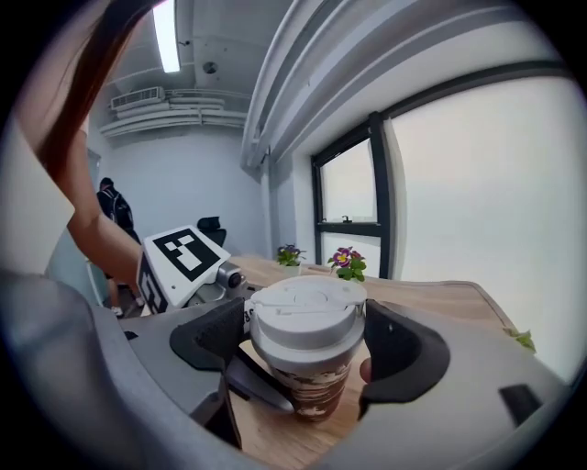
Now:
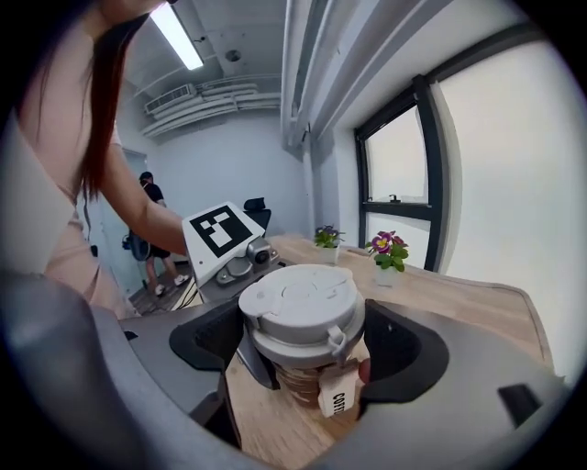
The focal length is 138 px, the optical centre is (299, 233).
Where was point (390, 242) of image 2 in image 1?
[349, 257]
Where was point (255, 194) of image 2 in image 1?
[210, 214]
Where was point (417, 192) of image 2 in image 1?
[367, 213]
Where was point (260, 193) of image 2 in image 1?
[215, 212]
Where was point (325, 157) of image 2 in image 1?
[282, 180]
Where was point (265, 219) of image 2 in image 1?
[220, 240]
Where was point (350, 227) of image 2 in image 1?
[307, 246]
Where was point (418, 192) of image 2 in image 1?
[368, 213]
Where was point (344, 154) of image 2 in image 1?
[301, 178]
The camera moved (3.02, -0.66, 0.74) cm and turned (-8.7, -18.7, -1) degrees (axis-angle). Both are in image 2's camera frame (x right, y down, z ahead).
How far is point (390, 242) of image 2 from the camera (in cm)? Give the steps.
Same point in image 1: (349, 257)
Lens distortion: too large to triangulate
Depth by eye: about 32.4 cm
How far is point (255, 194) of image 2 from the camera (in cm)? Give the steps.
Same point in image 1: (210, 214)
Lens distortion: too large to triangulate
Depth by eye: about 234.9 cm
